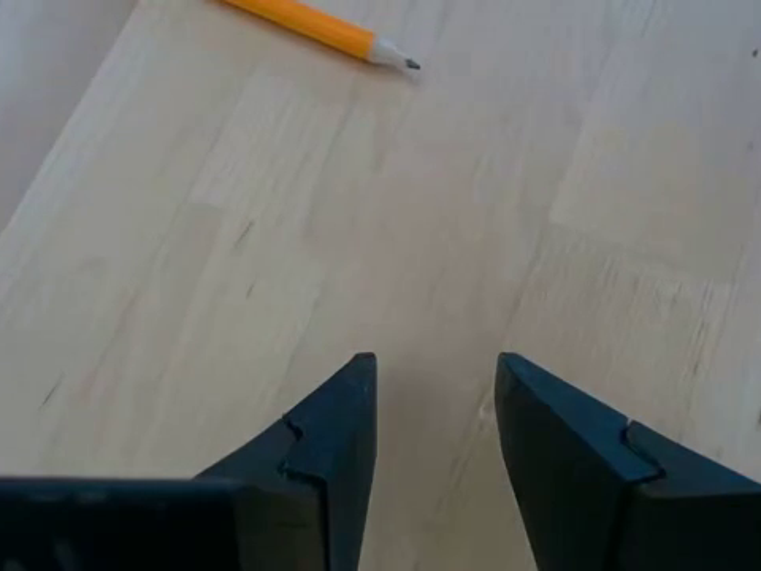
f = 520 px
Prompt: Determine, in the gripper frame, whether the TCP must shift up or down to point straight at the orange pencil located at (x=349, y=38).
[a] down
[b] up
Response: b

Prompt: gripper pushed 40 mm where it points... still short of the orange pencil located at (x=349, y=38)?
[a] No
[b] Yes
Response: b

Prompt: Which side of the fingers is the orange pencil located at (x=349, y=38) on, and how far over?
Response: left by 18 mm

